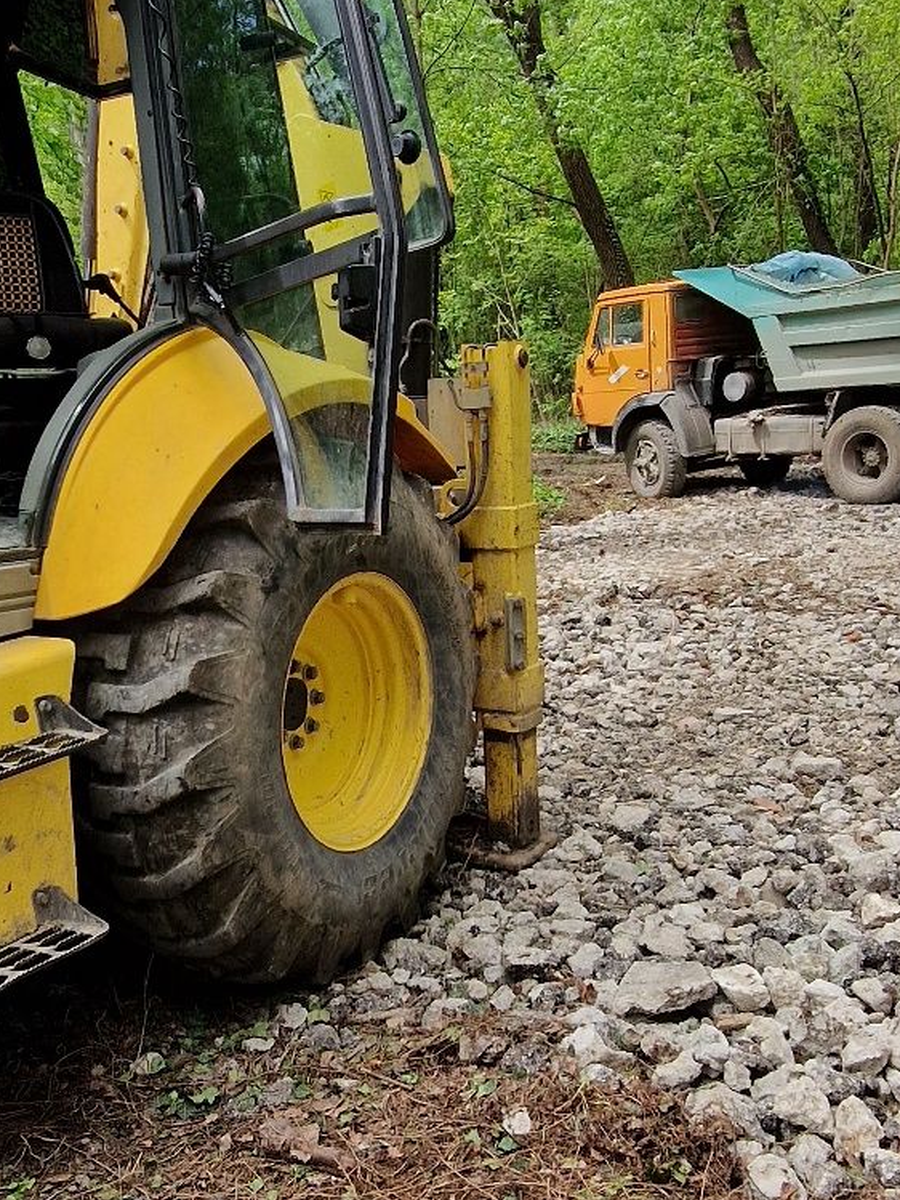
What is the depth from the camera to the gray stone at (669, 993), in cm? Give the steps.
Edges: (612, 991), (717, 994)
Physical size parallel to the image plane ≈ 23.5 cm
Size in pixels = √((717 − 612)² + (994 − 991)²) = 105 px
Focal length ≈ 1410 px
Depth = focal length × physical size ÷ size in pixels = 1410 × 23.5 ÷ 105 = 315.6 cm
